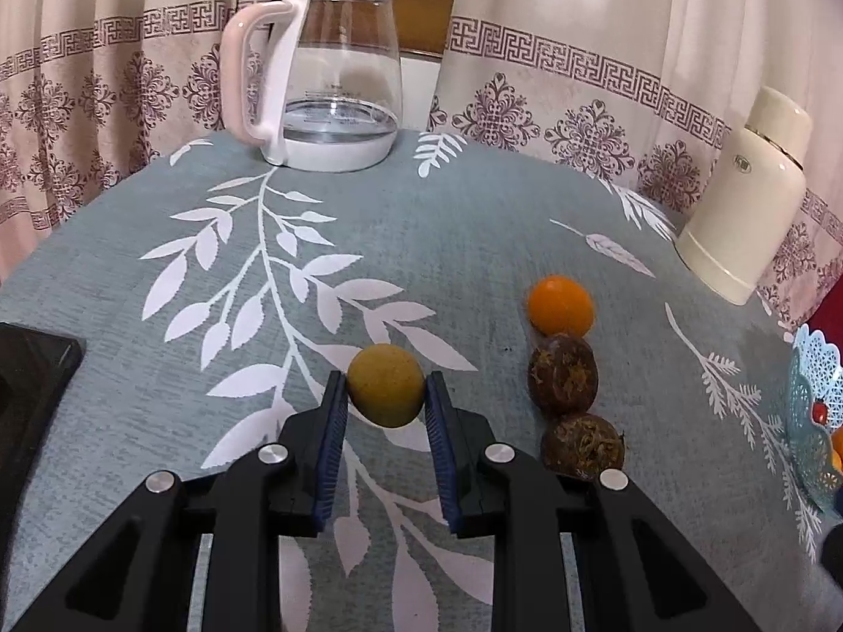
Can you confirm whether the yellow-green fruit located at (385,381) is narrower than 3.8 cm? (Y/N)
Y
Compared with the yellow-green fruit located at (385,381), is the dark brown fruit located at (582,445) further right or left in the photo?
right
